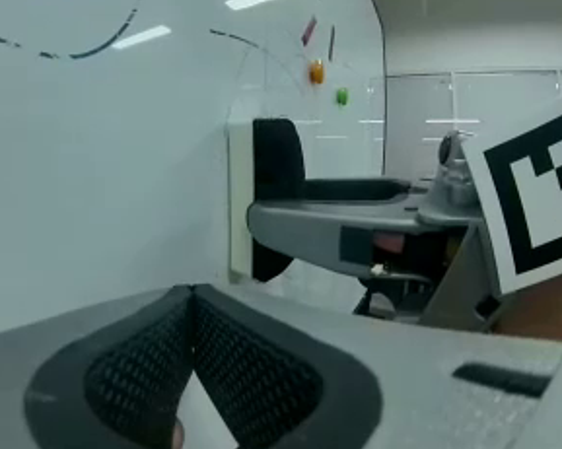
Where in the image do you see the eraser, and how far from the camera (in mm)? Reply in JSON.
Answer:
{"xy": [277, 164], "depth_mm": 188}

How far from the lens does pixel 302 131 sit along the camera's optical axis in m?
0.31

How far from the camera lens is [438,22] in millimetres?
2687

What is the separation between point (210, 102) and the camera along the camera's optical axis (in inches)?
6.64

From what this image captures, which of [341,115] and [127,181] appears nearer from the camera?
[127,181]

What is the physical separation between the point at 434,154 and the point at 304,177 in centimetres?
327.9

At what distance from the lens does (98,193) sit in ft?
0.37

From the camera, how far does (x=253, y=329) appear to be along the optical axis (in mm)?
86

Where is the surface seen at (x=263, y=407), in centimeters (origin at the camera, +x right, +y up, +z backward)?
(-0.2, -5.3, -8.5)

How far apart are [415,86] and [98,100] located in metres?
3.50

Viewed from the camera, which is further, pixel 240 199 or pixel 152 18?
pixel 240 199

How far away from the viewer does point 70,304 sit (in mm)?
111

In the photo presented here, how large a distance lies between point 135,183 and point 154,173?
1.3cm

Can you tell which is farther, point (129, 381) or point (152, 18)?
point (152, 18)

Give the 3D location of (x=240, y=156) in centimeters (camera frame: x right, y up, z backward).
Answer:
(-2.8, 4.8, -20.7)

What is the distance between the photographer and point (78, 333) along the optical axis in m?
0.07

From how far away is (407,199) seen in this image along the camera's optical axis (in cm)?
17.1

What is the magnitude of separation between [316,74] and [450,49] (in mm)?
3407
